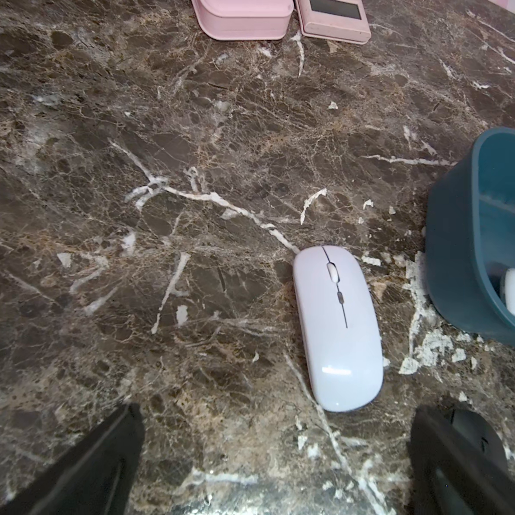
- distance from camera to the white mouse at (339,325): 0.20 m.
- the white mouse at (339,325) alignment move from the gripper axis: 0.05 m right / 0.04 m down.
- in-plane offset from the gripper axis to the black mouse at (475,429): 0.15 m right / 0.11 m down.
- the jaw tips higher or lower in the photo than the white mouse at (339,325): Lower.
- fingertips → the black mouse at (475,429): 0.20 m.
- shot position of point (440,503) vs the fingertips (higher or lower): Lower.
